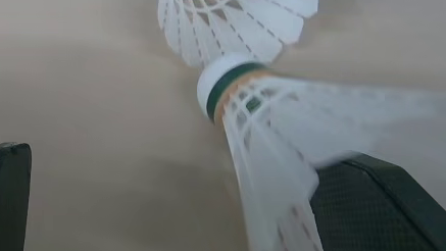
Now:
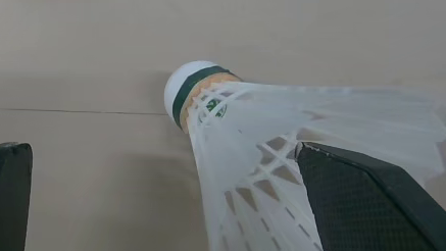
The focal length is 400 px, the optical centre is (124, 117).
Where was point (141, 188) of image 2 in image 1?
[131, 8]
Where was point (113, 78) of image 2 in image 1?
out of view
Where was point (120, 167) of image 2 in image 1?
out of view
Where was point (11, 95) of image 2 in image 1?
out of view
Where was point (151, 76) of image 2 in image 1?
out of view
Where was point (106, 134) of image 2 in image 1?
out of view
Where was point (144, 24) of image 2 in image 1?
out of view
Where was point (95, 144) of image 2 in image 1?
out of view
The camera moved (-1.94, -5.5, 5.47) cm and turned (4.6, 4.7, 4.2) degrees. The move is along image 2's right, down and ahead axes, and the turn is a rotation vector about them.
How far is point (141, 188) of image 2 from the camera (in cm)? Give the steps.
Same point in image 1: (131, 8)
Lens distortion: small
With the camera's turn undone = (131, 8) rotated by (-4.6, -4.7, -4.2) degrees = (92, 43)
Parallax in y = 43 - 188 = -145 px
Pixels from centre = 43 - 117 = -74 px
Depth = (focal length * move down - pixels from centre * move ahead) / parallax = (400 * (-5.5) - (-74) * 5.47) / (-145) = (-2200 - (-404.78)) / (-145) = -1795.22 / (-145) = 12.4 cm
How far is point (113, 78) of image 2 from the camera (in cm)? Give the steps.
Same point in image 1: out of view, so can't triangulate
Estimated depth ≈ 16.0 cm
